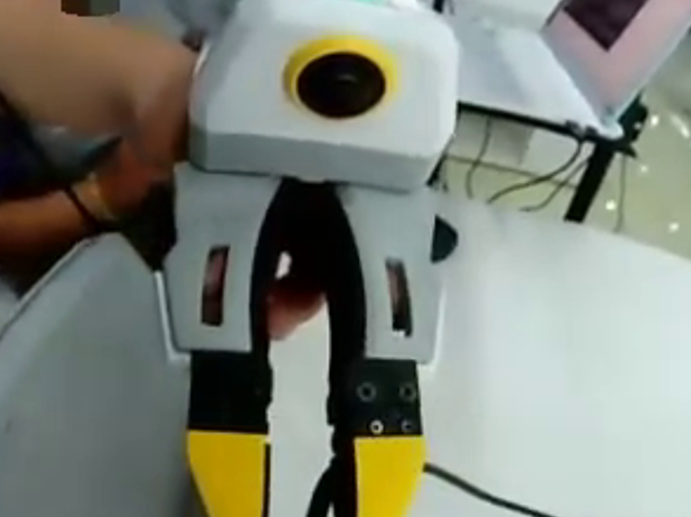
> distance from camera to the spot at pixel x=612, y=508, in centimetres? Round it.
34 centimetres.
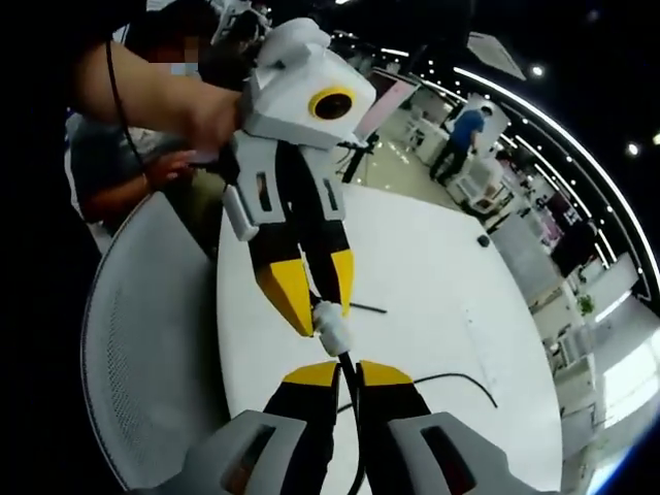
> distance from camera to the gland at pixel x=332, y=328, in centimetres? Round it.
12 centimetres.
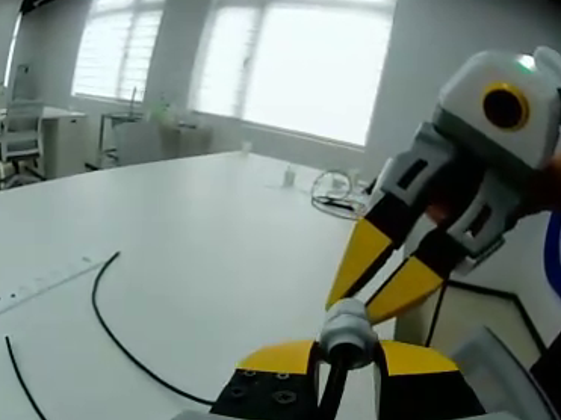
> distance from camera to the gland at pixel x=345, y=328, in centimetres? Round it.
11 centimetres.
